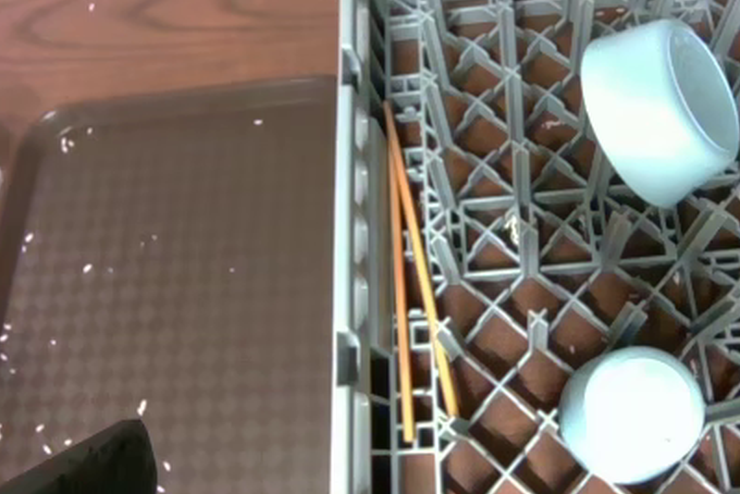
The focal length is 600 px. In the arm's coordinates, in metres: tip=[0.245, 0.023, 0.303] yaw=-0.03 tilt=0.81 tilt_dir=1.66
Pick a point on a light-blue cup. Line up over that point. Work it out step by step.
Light-blue cup: pixel (629, 407)
Going straight down, the gripper lands at: (520, 481)
Error right in the image ≈ 0.056 m
Error up in the image ≈ 0.033 m
Image right, in the arm's axes = (cos(yaw), sin(yaw)) = (cos(-0.03), sin(-0.03)) = (1.000, -0.030)
Image up, in the arm's axes = (-sin(yaw), cos(yaw)) = (0.030, 1.000)
Move = error right · image right + error up · image up = 0.056 · (1.000, -0.030) + 0.033 · (0.030, 1.000) = (0.057, 0.031) m
Goal = tip + move = (0.245, 0.023) + (0.057, 0.031) = (0.302, 0.054) m
Length of the move = √(0.057² + 0.031²) = 0.065 m
Already lined up (within 0.02 m)? 0.065 ≥ 0.02, so no
